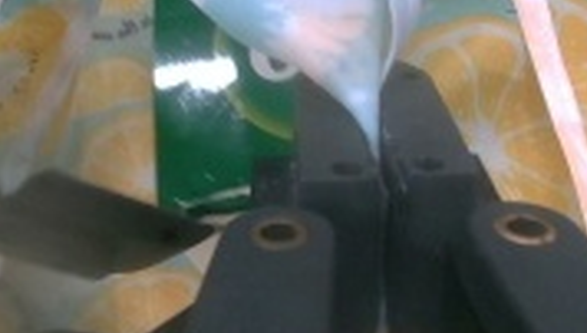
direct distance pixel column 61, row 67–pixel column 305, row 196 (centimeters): 15.9
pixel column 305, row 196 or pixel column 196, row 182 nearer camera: pixel column 305, row 196
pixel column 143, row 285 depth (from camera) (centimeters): 22.5
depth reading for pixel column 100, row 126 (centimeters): 22.2
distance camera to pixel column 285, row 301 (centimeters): 6.3
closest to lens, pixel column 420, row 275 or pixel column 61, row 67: pixel column 420, row 275
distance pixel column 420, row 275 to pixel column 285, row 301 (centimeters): 2.4
